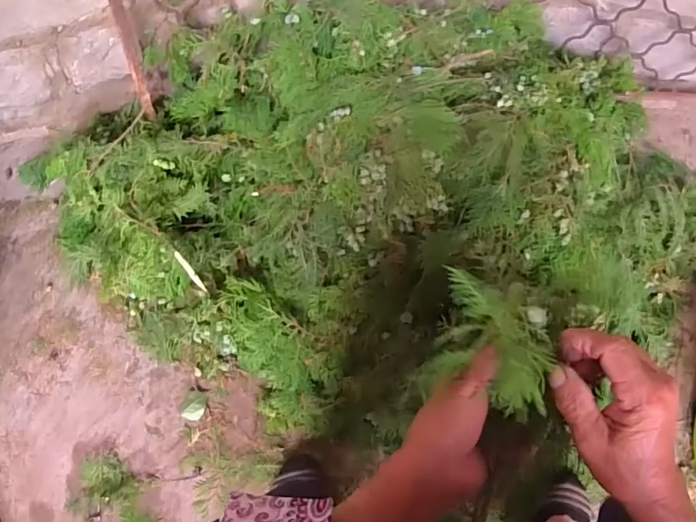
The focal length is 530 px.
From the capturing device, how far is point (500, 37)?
897 mm

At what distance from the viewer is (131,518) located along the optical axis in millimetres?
714

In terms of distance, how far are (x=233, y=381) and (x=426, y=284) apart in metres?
0.346

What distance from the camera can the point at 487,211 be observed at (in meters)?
0.743

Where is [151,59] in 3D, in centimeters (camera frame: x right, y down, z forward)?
(-38.5, -38.1, 90.0)

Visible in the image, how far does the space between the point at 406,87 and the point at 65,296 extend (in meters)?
0.726

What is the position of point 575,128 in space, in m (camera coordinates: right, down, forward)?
(0.357, -0.217, 0.764)

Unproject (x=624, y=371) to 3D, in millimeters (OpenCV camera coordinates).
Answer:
(160, 64, 271)

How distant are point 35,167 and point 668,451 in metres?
1.235

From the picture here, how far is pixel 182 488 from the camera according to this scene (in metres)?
0.733

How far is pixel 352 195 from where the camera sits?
77.0 cm

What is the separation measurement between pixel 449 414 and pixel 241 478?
0.538 meters

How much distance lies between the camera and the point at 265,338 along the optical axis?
2.554 feet

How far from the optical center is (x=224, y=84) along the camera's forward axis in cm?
93.8

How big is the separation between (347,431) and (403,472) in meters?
0.450

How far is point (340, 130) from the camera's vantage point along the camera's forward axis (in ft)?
2.552

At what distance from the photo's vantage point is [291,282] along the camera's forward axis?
80.9 cm

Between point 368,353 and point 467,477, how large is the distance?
1.509 ft
